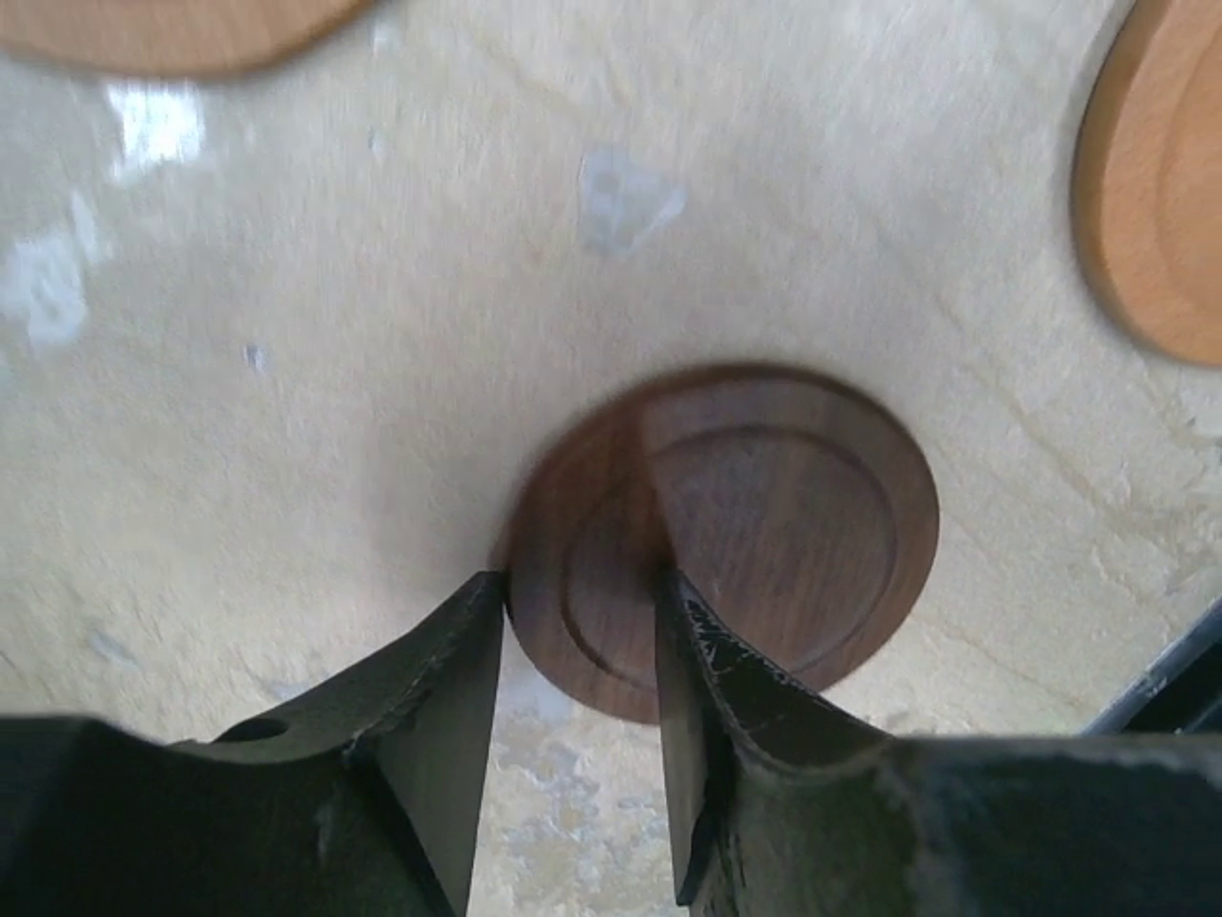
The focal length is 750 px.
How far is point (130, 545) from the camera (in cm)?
13.8
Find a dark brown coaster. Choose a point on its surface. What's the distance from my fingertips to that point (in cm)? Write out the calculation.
Where the fingertips would meet: at (579, 590), depth ~ 14.8 cm
Dark brown coaster: at (766, 478), depth ~ 14.4 cm
Ahead = object depth - fingertip depth = 14.4 - 14.8 = -0.4 cm
Right of the fingertips ~ 3.7 cm
Down from the fingertips ~ -2.2 cm
Total distance = sqrt(ahead**2 + right**2 + down**2) = sqrt((-0.4)**2 + 3.7**2 + (-2.2)**2) = 4.3 cm
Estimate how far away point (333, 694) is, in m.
0.086
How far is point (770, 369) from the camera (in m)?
0.136
